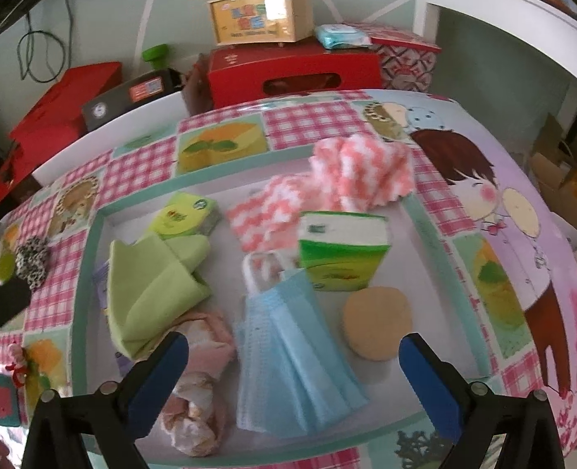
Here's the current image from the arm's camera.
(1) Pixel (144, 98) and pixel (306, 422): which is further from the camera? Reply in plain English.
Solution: Of pixel (144, 98) and pixel (306, 422), the one with the larger depth is pixel (144, 98).
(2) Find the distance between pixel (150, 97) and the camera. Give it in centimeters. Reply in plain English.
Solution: Measured from the camera, pixel (150, 97) is 34.6 centimeters away.
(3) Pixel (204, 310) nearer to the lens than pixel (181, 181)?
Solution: Yep.
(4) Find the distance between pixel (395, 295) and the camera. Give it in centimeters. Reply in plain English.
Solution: The range from the camera to pixel (395, 295) is 15.4 centimeters.
